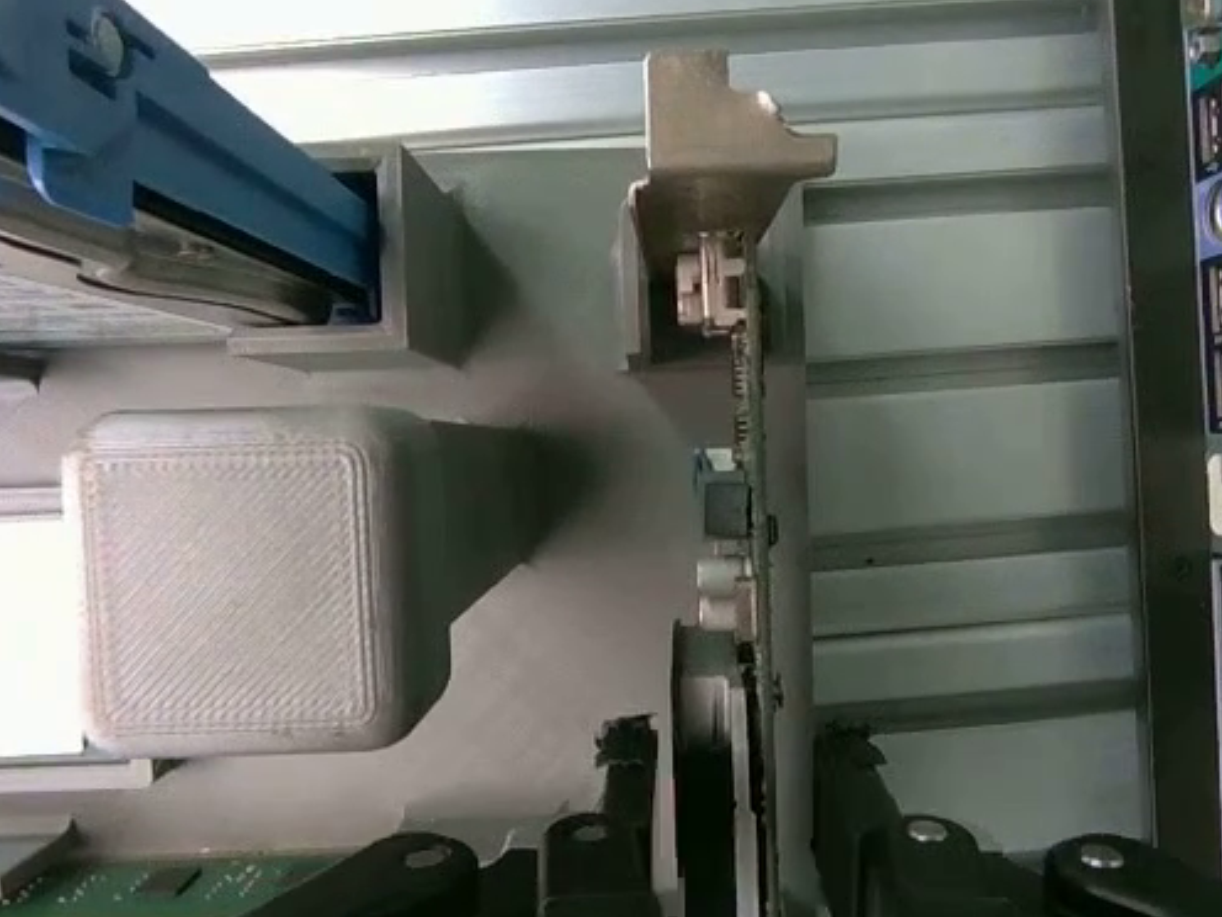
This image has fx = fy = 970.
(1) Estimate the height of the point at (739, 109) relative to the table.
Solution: Its height is 0.123 meters.
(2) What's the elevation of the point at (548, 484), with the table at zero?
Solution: It's 0.000 meters up.
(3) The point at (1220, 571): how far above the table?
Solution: It's 0.015 meters up.
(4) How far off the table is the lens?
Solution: The camera is at 0.220 meters.
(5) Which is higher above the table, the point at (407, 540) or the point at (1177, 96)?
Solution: It's the point at (407, 540).
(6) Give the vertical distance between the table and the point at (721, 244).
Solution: Its height is 0.085 meters.
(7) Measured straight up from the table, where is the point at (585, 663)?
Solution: Its height is 0.000 meters.
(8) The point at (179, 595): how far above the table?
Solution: It's 0.141 meters up.
